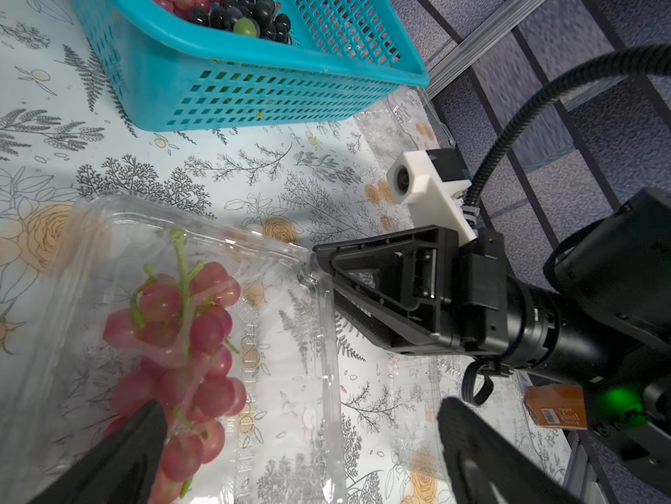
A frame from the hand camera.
To keep the part of the teal basket at pixel column 191, row 77 in the shot while discarding one half, right or left, which half goes?
A: right
B: left
Answer: A
Of the two sideways gaps around the teal basket at pixel column 191, row 77, is the gap to the left border the smaller one?
A: yes
B: no
Answer: A
